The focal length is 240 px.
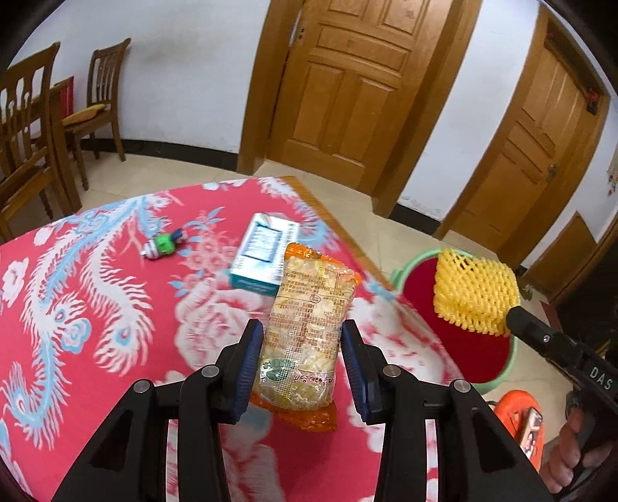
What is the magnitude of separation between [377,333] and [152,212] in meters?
0.28

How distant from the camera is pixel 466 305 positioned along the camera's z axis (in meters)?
0.13

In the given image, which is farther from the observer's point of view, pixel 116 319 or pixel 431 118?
pixel 431 118

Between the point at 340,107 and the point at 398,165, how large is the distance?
0.50m

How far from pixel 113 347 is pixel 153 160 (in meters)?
1.67

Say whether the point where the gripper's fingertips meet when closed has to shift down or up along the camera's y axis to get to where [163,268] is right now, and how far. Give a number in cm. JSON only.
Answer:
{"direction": "up", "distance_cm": 3.2}

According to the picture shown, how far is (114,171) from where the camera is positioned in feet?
3.77

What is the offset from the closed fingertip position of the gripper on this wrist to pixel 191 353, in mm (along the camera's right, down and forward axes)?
(-85, 33, 28)

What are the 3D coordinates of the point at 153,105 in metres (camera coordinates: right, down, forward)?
(-0.961, -1.025, 1.048)

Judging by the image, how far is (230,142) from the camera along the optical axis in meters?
1.24

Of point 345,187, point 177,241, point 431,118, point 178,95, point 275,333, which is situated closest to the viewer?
point 275,333

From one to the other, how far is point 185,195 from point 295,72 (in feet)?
4.38

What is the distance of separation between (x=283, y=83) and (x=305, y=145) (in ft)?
1.47

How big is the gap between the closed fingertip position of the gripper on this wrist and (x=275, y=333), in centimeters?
2.1

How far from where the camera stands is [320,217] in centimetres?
31.4

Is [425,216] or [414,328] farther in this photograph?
[425,216]

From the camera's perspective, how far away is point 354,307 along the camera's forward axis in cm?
22.4

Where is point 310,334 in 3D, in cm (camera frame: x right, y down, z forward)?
(0.3, 3.4, 11.5)

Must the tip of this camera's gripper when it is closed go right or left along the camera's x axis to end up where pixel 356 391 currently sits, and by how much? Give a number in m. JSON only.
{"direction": "right", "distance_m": 0.021}

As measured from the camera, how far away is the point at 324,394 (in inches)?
3.91

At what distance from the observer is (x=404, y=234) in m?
1.36

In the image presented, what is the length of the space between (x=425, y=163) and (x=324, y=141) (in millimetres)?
648

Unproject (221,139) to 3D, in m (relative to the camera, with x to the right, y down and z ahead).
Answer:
(-0.490, -0.751, 1.231)

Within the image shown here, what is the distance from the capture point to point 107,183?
41.73 inches

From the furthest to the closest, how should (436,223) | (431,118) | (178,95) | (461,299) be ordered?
(436,223)
(178,95)
(431,118)
(461,299)

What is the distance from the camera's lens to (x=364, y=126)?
1245 mm

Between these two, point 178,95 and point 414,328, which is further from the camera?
point 178,95
